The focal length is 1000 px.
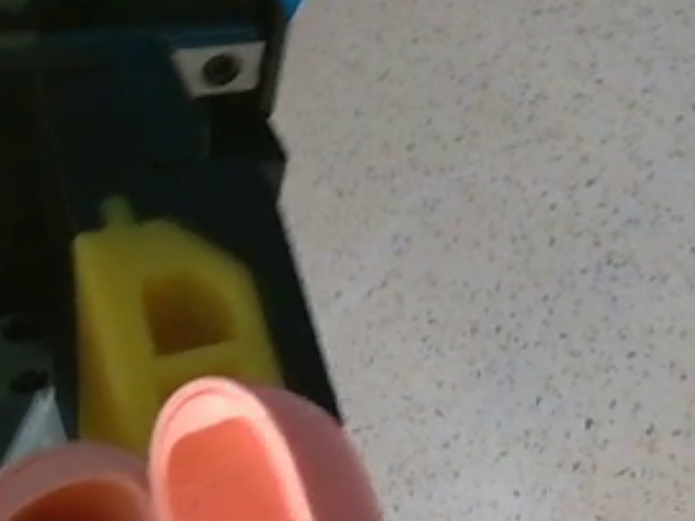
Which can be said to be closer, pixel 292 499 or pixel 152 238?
pixel 292 499

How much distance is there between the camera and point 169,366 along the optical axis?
116 mm

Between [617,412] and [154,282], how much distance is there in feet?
0.830

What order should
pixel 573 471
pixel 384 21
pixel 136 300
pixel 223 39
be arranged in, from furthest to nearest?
pixel 384 21, pixel 573 471, pixel 223 39, pixel 136 300

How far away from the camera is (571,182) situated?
398 millimetres

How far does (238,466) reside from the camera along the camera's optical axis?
94mm

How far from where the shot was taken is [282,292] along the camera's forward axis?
4.89 inches

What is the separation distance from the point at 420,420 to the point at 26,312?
0.288 metres

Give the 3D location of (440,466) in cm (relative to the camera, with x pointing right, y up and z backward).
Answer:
(3.8, -8.4, -40.2)

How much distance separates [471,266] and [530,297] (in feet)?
0.138

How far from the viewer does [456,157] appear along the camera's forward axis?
465 millimetres

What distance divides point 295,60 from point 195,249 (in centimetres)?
51.6

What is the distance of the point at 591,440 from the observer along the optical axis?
344 millimetres

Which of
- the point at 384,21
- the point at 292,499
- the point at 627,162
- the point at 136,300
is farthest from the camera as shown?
the point at 384,21

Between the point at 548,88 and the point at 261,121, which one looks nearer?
the point at 261,121

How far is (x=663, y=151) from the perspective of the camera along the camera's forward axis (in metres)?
0.365

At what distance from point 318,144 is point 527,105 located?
0.162 meters

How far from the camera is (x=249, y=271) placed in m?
0.124

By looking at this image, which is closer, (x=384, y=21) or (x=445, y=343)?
(x=445, y=343)

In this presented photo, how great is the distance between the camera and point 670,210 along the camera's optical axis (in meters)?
0.352

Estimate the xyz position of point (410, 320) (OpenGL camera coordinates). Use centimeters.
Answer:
(2.8, -2.7, -45.0)

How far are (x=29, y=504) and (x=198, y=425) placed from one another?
2.0 cm

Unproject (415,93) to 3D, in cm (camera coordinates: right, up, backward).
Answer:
(3.4, 8.1, -50.7)
